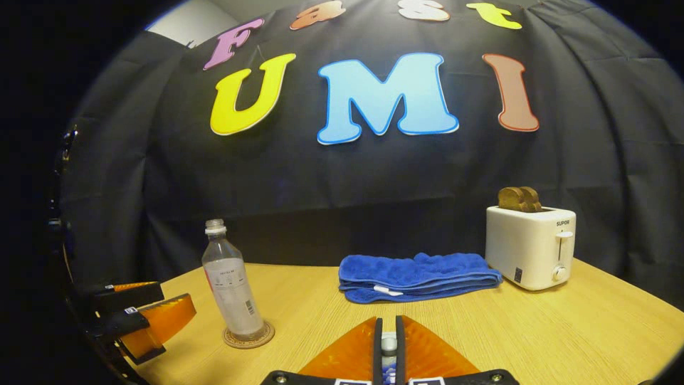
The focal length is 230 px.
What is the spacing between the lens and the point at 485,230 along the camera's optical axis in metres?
0.51

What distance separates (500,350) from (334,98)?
71.1cm

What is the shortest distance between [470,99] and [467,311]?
0.60 metres

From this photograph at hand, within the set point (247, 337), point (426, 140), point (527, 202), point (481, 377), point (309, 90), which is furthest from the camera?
point (309, 90)

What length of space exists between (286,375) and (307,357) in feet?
0.72

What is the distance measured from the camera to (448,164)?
533 mm

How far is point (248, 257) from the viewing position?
66.4 centimetres

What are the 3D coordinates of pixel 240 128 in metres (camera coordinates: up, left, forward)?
(0.228, 0.318, 0.635)

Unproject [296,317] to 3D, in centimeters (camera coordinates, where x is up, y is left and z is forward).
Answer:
(-23.6, 8.9, 33.6)

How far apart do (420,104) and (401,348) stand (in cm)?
60.8

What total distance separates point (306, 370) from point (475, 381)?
0.07 metres

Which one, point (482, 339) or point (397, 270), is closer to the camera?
point (482, 339)

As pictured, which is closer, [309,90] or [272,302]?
[272,302]

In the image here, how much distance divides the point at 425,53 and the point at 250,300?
81.1cm

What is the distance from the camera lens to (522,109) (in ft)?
1.62

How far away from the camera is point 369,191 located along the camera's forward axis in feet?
1.89

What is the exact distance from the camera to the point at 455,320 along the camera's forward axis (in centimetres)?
26.0

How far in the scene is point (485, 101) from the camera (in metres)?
0.52

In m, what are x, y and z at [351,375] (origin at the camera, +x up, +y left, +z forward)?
(-0.086, 0.001, 0.067)

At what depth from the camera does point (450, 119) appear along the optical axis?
1.729 ft

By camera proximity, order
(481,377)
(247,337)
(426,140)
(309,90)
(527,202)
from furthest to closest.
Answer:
1. (309,90)
2. (426,140)
3. (527,202)
4. (247,337)
5. (481,377)

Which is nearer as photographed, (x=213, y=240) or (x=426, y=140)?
(x=213, y=240)

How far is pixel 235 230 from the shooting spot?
0.66 m
